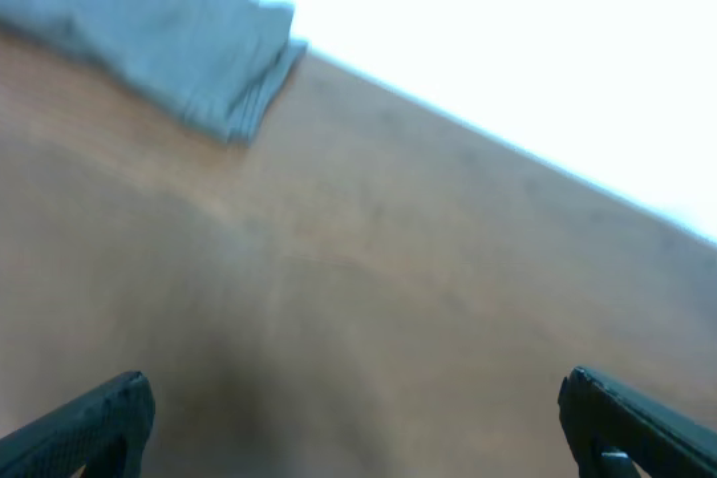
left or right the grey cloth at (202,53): left
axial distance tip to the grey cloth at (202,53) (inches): 13
